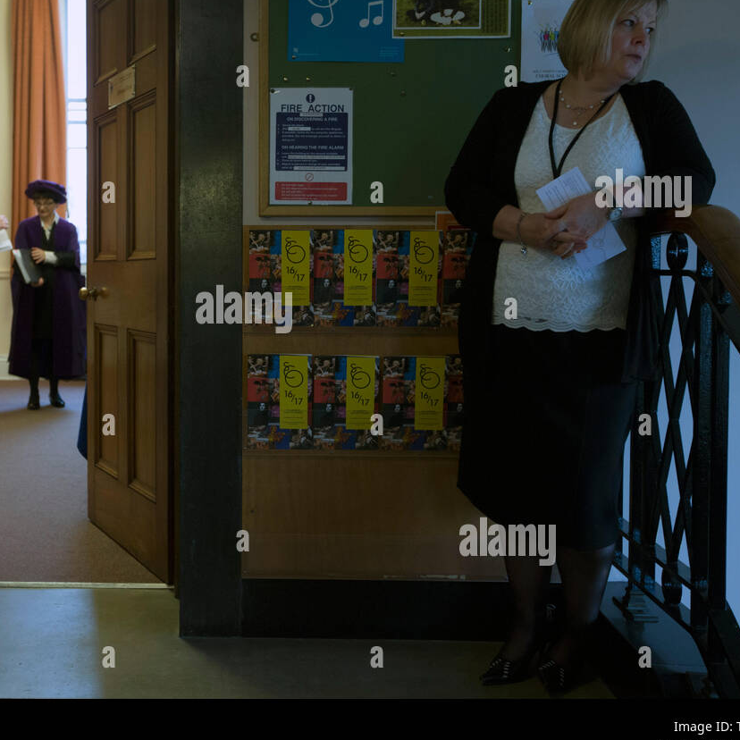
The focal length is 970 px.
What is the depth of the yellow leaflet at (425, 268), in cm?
253.1
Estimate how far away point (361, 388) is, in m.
2.568
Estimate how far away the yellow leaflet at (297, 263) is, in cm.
253.9
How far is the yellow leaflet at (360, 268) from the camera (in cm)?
254.1
